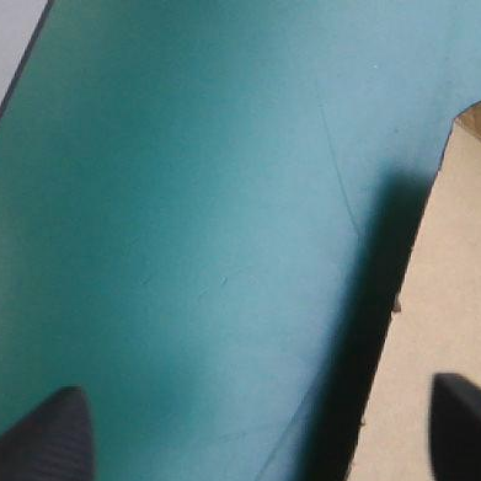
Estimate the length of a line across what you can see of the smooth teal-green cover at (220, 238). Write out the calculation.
Real size ≈ 18.3 cm
Opposite edges: (9, 102), (349, 321)
Apparent size = √((349 − 9)² + (321 − 102)²) = 404 px
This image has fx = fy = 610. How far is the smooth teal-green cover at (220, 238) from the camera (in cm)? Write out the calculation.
Distance = focal length × real size ÷ apparent size = 610 × 18.3 ÷ 404 = 27.6 cm
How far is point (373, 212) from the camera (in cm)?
30.3
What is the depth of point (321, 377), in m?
0.29
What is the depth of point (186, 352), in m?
0.27
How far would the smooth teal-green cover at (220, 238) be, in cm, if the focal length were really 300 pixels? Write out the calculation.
Distance = focal length × real size ÷ apparent size = 300 × 18.3 ÷ 404 = 13.6 cm
